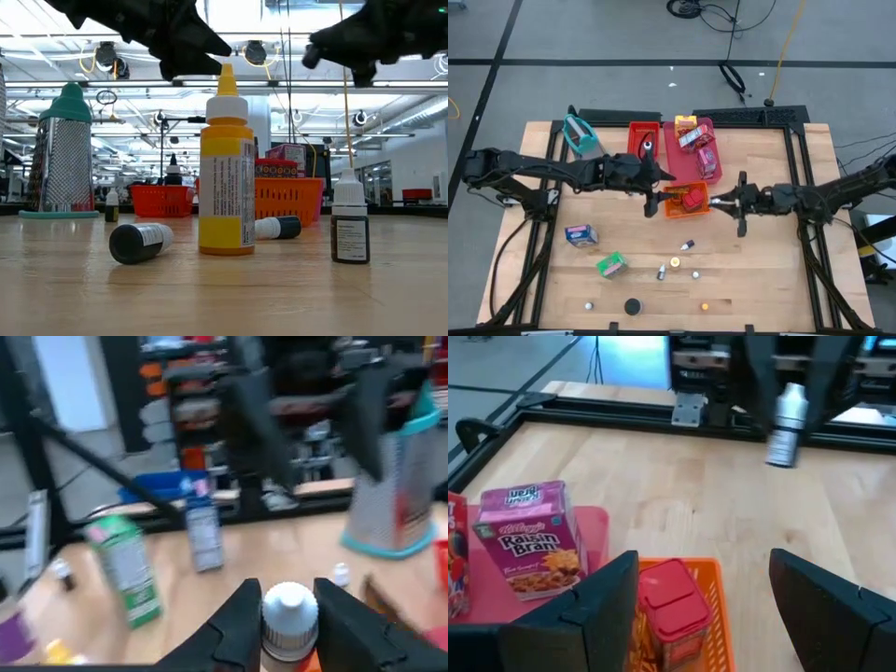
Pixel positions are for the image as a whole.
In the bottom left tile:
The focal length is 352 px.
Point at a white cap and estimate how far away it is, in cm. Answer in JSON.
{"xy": [289, 606], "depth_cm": 8.5}
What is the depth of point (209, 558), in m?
0.51
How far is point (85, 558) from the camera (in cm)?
59.5
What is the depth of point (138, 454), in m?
4.05
